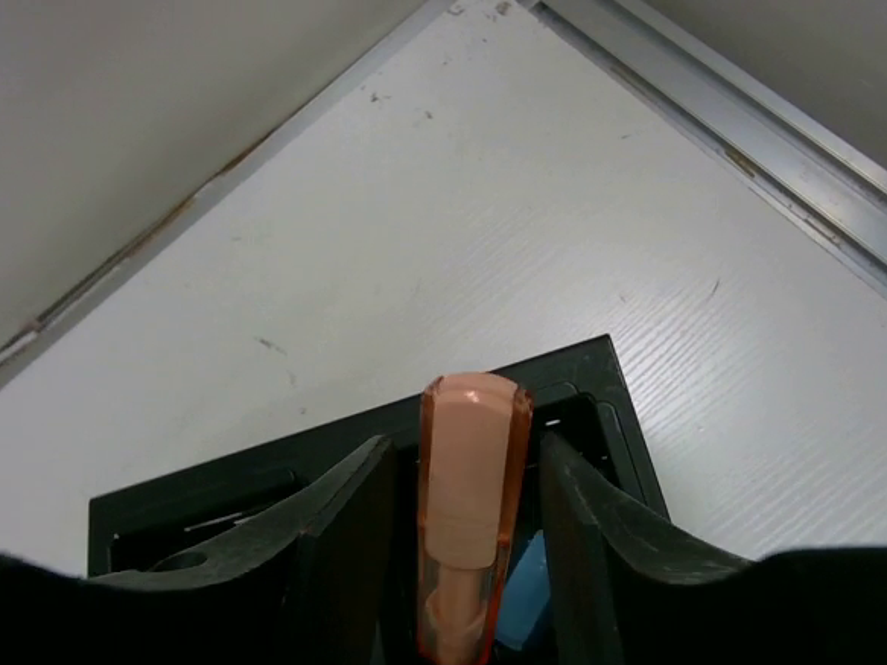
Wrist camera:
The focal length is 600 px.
Measured only along the gripper's pointing direction, how far away from the fingertips is the box at pixel (227, 493) (centimetres)?

about 1.1cm

How far is the box at pixel (227, 493) laterally from where the fingertips are (centimetres)?

7.7cm left

lateral delta fingertips to the orange marker at pixel (475, 510)
(Unit: centimetres)

0.2cm right

Give the depth of the orange marker at pixel (475, 510) relative to the camera. (Unit: centimetres)

about 14.4cm

